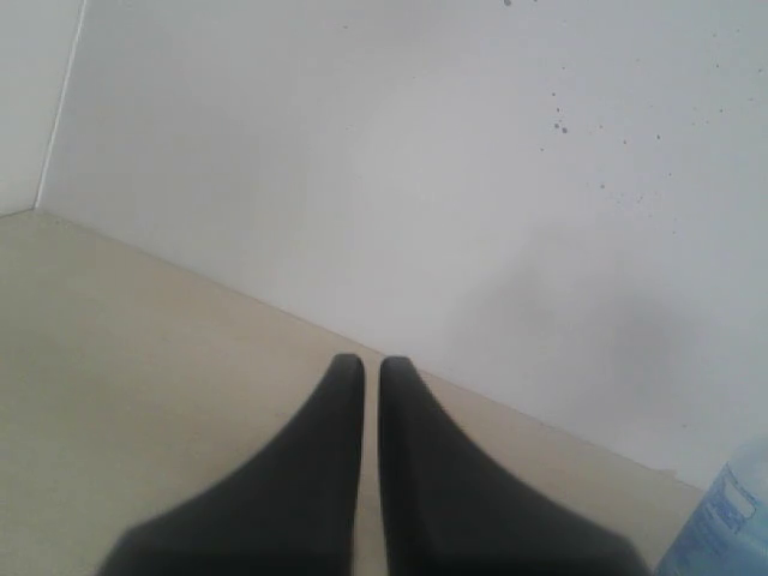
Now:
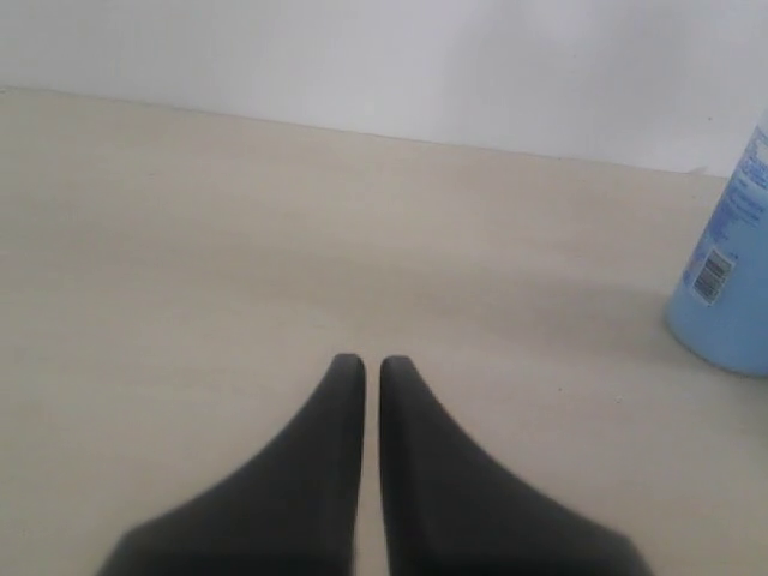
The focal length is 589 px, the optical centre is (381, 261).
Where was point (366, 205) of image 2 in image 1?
hidden
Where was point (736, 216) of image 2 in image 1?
[701, 545]
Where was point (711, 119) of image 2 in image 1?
[686, 427]
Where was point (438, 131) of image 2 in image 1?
[437, 365]
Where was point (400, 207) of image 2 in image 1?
hidden
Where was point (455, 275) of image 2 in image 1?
hidden
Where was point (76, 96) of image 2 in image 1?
[124, 246]
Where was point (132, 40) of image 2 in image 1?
[195, 217]
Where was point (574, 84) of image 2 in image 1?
[567, 360]
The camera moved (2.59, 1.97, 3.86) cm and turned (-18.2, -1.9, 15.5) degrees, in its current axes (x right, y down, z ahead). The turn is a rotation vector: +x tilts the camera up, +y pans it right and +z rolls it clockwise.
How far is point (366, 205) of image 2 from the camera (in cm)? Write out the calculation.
Match in image 1: hidden, so can't triangulate
Depth by eye ≈ 50.8 cm
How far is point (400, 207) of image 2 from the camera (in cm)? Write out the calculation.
Match in image 1: hidden, so can't triangulate
Depth by eye ≈ 51.2 cm
